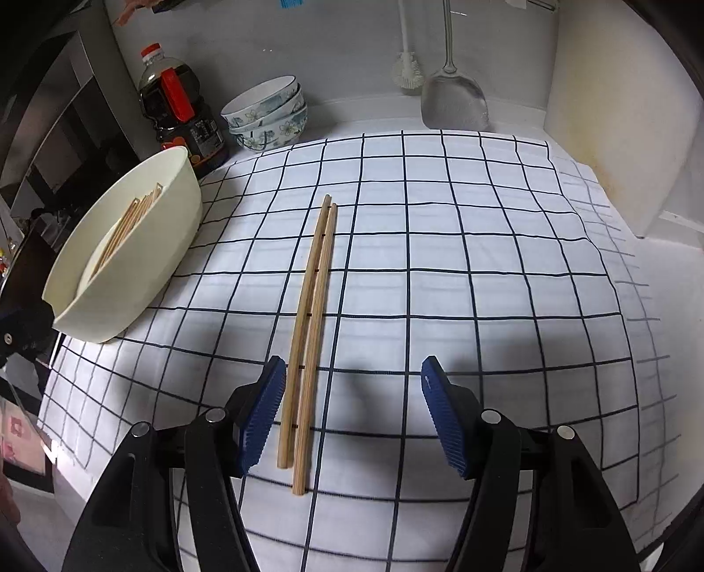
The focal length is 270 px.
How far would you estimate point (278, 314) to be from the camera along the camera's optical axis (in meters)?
0.195

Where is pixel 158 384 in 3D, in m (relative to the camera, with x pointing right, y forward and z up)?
(-0.162, 0.174, -0.070)

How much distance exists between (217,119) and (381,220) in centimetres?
38.5

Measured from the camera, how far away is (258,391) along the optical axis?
88mm

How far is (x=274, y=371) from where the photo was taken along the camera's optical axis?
104 millimetres

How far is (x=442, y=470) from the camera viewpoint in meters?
0.124

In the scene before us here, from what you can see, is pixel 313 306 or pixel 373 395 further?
pixel 313 306

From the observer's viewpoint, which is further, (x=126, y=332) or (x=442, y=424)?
(x=126, y=332)

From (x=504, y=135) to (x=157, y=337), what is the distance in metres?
0.436

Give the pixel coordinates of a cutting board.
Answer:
[616,110]

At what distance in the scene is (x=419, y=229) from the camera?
0.218m

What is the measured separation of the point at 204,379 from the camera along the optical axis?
0.174 metres

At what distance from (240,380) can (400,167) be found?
25.4cm

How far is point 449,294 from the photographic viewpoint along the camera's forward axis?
0.183 metres

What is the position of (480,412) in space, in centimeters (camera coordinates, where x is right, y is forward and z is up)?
(4.1, 7.6, -3.7)

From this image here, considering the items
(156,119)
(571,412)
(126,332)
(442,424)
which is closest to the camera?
(442,424)

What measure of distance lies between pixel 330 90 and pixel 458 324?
0.399 m

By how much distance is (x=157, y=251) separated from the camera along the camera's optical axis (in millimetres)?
198
